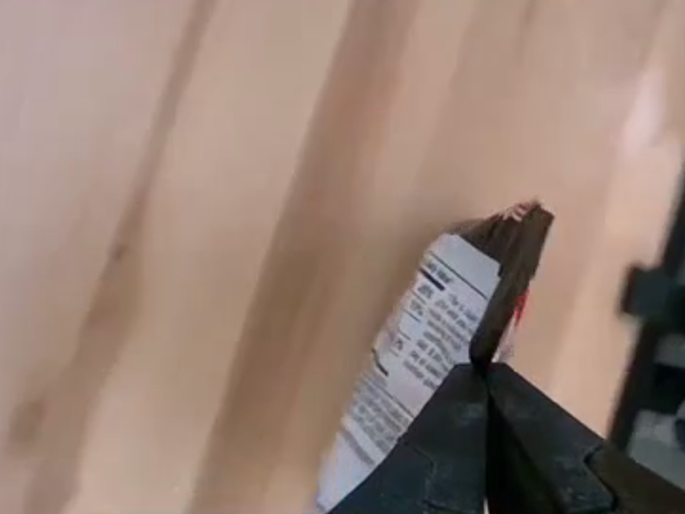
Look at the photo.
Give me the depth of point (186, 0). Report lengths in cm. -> 20.5
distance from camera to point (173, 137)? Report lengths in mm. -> 205
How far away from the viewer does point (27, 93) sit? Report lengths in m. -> 0.191
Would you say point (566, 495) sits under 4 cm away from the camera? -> no
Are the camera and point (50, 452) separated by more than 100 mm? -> yes
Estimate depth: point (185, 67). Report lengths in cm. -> 20.6
